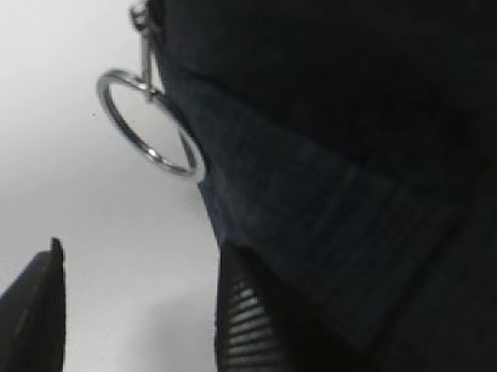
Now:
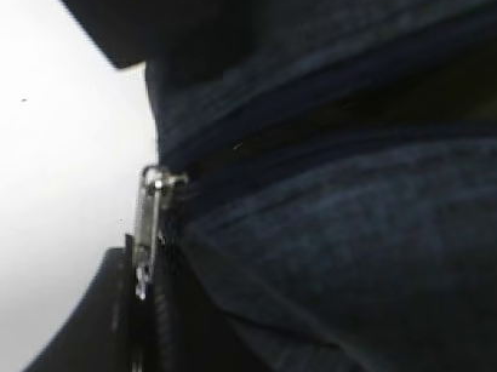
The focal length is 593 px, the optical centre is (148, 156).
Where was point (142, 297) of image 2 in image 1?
on the gripper
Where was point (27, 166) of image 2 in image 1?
out of view
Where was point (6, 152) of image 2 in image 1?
out of view
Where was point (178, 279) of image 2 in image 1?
on the gripper
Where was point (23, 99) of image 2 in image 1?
out of view
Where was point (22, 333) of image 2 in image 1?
out of view
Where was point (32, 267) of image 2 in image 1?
out of view
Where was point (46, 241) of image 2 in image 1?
out of view
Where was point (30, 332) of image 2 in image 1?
out of view
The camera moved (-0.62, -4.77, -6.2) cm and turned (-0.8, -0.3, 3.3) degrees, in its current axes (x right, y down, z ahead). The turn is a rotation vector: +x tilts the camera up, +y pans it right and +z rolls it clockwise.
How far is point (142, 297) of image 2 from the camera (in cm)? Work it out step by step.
Match in image 1: it moves with the camera, so can't triangulate
Estimated depth ≈ 10.5 cm
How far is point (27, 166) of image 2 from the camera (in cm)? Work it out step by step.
Match in image 1: out of view, so can't triangulate
Estimated depth ≈ 29.3 cm
